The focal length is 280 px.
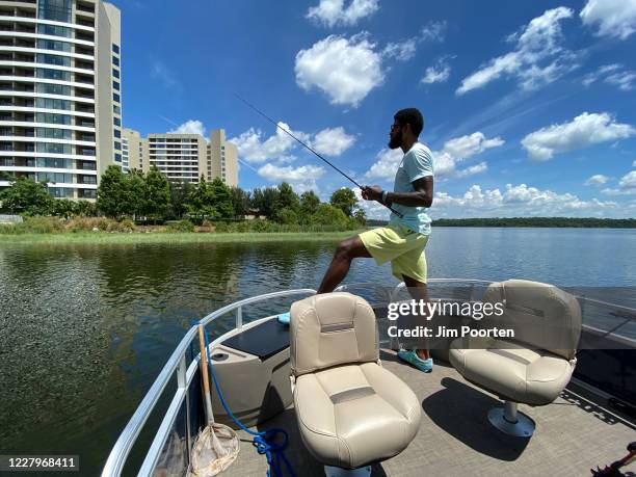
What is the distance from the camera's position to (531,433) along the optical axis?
2275 mm

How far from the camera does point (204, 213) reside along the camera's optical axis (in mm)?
50375

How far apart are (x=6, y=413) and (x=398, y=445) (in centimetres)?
625

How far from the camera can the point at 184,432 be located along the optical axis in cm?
199

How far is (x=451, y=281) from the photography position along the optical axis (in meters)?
3.92

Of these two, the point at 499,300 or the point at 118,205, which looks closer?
the point at 499,300

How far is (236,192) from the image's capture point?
224 feet

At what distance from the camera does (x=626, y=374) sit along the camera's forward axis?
263 centimetres

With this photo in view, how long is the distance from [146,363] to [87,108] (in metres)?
64.7

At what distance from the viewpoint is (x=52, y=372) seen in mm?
5617

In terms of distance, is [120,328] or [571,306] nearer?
[571,306]

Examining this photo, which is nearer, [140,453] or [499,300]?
[499,300]

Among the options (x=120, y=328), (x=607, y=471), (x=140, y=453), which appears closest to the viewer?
(x=607, y=471)

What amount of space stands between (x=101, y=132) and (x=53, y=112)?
6.92 metres

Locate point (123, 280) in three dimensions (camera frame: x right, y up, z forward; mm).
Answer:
(-9764, -2083, 14008)

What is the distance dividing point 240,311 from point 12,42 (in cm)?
7618

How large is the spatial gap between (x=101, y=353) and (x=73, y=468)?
3.51 m

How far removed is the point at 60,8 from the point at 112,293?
67879 mm

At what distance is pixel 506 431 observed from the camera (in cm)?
232

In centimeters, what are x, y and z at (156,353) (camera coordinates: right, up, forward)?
(-375, -268, 649)

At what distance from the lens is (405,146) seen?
2938mm

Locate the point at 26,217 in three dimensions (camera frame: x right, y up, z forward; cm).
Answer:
(-3637, 259, 3488)

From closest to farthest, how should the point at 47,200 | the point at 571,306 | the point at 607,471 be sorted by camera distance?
1. the point at 607,471
2. the point at 571,306
3. the point at 47,200
